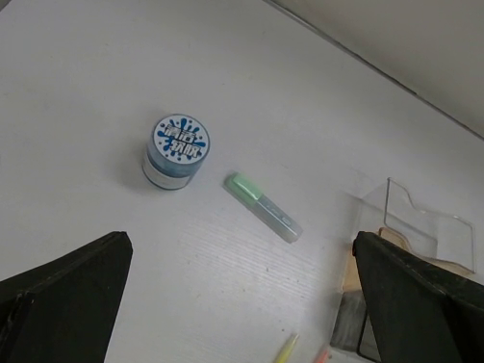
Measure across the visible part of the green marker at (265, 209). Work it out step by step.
Real size ≈ 11.8 cm
Edge pixels: (229, 176), (296, 238)
Apparent size = √((296 - 229)² + (238 - 176)²) = 91 px
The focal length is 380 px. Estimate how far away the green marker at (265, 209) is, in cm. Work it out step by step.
Depth = focal length · real size / apparent size = 380 · 11.8 / 91 = 49.3 cm
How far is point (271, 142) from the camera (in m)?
0.531
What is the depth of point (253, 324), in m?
0.435
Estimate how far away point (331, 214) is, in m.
0.530
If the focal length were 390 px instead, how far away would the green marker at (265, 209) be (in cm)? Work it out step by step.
Depth = focal length · real size / apparent size = 390 · 11.8 / 91 = 50.6 cm
